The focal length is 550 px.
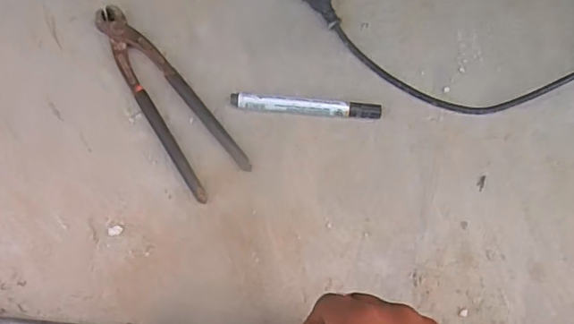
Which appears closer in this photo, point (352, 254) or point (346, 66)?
point (352, 254)

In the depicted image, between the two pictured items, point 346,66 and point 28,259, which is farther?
point 346,66

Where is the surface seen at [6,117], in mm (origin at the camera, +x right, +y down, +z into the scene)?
(-279, -44, 548)

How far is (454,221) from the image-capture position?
499 mm

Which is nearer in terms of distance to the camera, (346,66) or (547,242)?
(547,242)

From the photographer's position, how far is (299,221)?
0.50m

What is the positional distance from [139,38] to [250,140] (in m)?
0.15

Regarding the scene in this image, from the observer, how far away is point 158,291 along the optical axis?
19.18 inches

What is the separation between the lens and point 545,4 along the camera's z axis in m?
0.57

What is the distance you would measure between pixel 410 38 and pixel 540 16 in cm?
13.5

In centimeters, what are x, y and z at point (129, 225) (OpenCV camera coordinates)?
(-14.5, 5.9, 50.5)

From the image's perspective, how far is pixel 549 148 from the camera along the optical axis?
51.5 cm

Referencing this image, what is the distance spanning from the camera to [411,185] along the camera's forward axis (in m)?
0.51

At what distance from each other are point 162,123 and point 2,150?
0.524 ft

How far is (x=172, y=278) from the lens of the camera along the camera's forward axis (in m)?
0.49

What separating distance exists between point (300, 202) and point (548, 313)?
23.3 cm

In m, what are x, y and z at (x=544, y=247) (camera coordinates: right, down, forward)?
(0.229, 0.076, 0.489)

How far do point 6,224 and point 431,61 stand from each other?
1.428ft

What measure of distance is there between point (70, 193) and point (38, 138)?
2.72 inches

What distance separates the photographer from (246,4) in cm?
57.4

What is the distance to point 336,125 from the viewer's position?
20.72 inches
